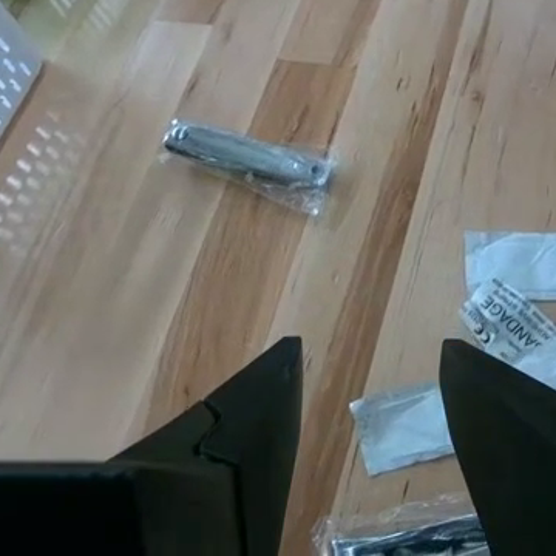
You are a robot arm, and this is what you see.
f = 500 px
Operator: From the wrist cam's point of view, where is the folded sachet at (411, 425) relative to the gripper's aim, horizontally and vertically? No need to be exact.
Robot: To point right at the folded sachet at (411, 425), I need to shift 1 inch right and 2 inches down.
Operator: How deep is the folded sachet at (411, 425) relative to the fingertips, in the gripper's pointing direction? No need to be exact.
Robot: Only counting the approach direction, the folded sachet at (411, 425) is forward of the fingertip plane by 2 inches.
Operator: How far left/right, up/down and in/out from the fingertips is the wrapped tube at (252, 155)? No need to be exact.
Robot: Measured from the fingertips in the gripper frame, the wrapped tube at (252, 155) lies 2 inches left, 1 inch up and 5 inches forward.
